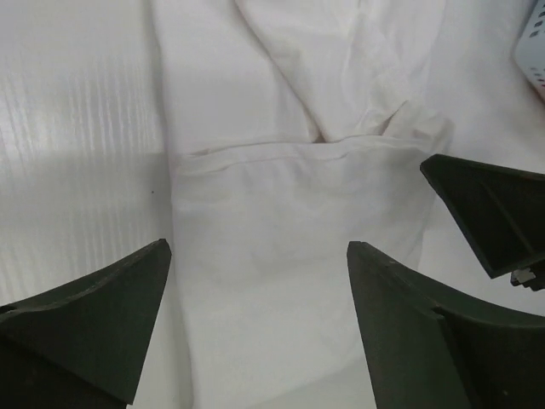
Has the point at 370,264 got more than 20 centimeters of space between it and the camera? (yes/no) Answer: No.
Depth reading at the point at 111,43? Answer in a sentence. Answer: Looking through the camera, the point at 111,43 is about 17.6 centimeters away.
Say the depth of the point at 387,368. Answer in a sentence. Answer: From where the picture was taken, the point at 387,368 is about 10.2 centimeters away.
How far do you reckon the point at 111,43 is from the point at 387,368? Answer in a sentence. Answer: Going straight from the point at 111,43 to the point at 387,368 covers 19.7 centimeters.
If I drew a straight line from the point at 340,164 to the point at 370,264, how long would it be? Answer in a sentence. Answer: The real-world distance between the point at 340,164 and the point at 370,264 is approximately 15.6 centimeters.
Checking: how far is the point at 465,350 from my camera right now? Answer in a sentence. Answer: The camera sees the point at 465,350 at a depth of 6.2 centimeters.
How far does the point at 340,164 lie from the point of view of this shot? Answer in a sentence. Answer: Along the camera's viewing axis, the point at 340,164 is 26.2 centimeters out.
